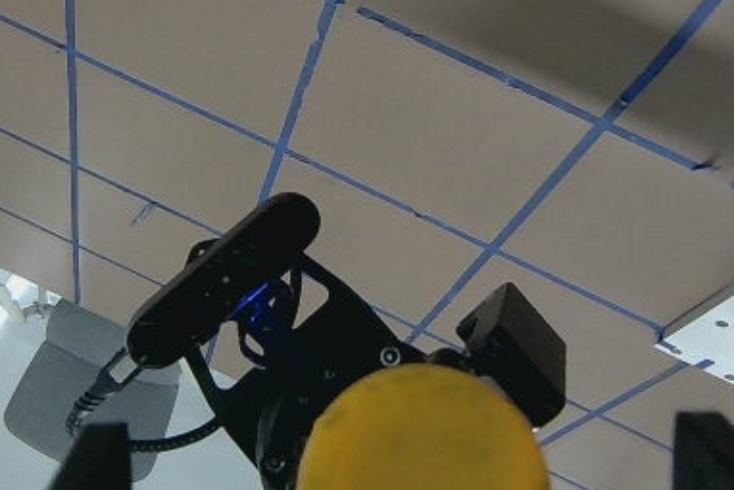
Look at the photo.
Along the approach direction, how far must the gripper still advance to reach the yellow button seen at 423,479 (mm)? approximately 47 millimeters
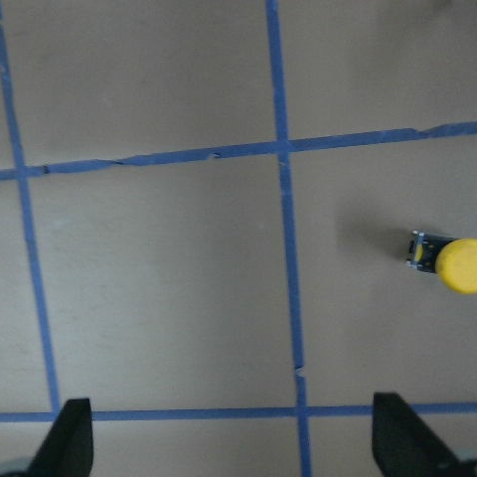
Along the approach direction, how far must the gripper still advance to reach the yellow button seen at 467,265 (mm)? approximately 158 millimeters
